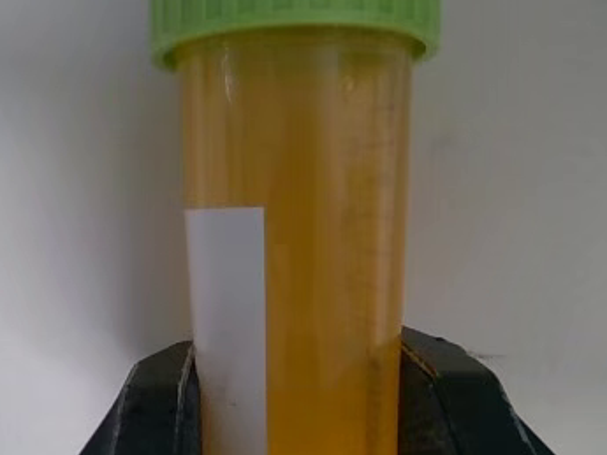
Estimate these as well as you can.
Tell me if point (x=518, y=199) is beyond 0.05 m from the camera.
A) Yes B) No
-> A)
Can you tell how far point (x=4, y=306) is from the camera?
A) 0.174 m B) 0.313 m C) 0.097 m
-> C)
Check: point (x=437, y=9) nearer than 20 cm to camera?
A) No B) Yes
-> B)
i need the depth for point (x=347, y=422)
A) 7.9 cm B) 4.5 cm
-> A)
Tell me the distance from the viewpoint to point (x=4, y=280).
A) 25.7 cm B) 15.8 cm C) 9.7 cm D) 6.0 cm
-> C)
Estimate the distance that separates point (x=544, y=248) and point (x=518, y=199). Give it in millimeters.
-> 8 mm
